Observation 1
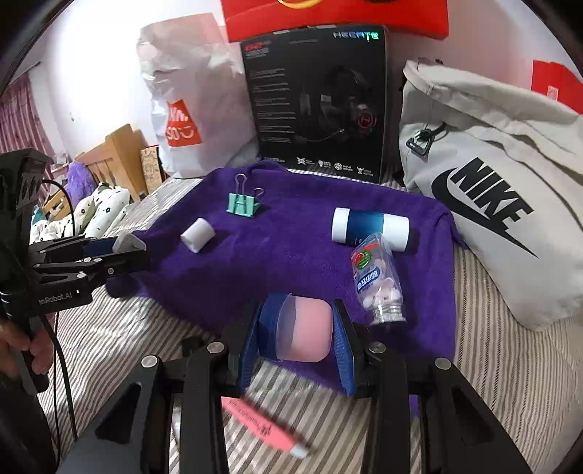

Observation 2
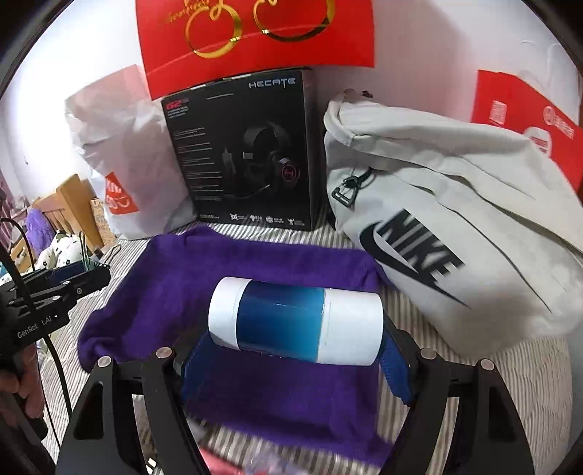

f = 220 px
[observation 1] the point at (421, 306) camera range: 17 cm
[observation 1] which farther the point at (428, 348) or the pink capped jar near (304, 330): the point at (428, 348)
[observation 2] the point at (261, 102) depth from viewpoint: 22 cm
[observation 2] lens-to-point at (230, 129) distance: 25 cm
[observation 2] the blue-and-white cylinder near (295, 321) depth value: 9 cm
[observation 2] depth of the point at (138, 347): 21 cm
